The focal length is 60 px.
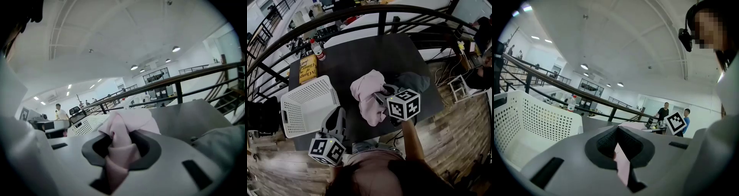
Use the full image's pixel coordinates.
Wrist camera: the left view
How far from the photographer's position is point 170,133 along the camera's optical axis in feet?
0.84

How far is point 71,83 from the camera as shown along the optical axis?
1.98 meters

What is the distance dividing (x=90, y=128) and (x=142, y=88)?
0.73m

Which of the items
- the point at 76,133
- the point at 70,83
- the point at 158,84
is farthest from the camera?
the point at 70,83

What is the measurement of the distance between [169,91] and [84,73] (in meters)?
9.34

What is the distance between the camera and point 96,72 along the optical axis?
299.1 centimetres

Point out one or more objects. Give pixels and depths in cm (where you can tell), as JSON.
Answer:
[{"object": "grey garment", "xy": [222, 142]}, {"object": "basket", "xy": [92, 124], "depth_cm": 50.2}, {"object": "pink garment", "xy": [126, 126]}]

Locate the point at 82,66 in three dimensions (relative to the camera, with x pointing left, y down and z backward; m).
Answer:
(1.976, -1.638, -2.316)

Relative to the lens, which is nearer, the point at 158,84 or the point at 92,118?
the point at 92,118

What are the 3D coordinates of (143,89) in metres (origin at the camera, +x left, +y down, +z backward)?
(-0.258, -0.120, -0.694)

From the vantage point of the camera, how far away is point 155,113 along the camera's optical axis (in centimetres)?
52.1

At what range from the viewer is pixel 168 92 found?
6.75 meters

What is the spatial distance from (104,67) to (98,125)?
4060 mm

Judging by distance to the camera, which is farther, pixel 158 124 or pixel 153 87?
pixel 153 87

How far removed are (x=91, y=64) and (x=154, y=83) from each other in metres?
3.40

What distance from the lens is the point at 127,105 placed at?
2.101ft

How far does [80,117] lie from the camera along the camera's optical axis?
58.77 inches

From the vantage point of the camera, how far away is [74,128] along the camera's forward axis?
378 millimetres
